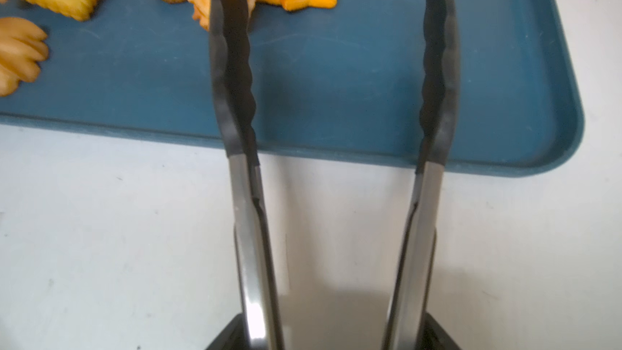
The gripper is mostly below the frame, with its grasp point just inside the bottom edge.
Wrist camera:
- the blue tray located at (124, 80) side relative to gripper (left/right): Left
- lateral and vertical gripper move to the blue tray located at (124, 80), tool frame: Left: 115 mm / up: 79 mm
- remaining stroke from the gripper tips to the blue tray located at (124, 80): 83 mm
